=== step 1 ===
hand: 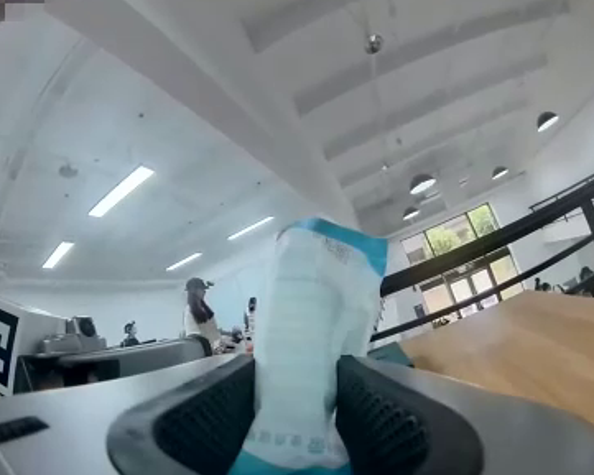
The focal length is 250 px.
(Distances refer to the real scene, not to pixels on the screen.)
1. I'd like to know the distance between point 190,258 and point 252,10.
Roughly 6.06 m in a straight line.
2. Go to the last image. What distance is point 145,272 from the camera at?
Around 6.68 m.
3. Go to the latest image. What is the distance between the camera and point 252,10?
2.02 m.
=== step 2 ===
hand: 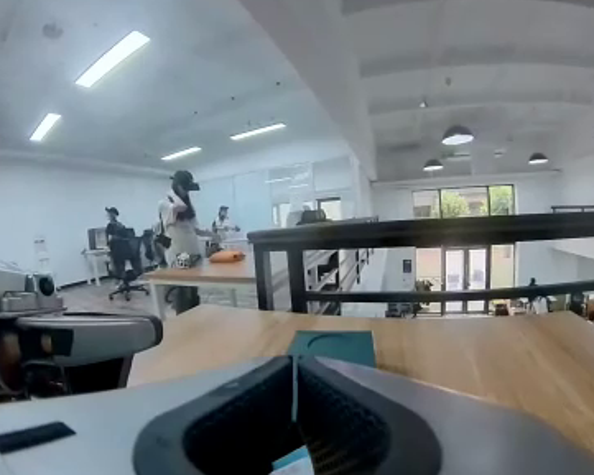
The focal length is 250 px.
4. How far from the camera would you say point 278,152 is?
Approximately 6.13 m.
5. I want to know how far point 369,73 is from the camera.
The depth is 3.93 m.
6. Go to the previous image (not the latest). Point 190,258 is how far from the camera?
Its depth is about 6.67 m.
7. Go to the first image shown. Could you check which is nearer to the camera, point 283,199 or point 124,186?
Point 124,186 is closest.
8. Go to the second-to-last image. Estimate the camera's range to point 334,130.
I'd estimate 4.54 m.
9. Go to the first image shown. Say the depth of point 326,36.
Somewhere near 2.61 m.
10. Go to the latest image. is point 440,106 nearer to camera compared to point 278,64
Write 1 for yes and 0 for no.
0
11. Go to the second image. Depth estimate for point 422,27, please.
Depth: 2.78 m.
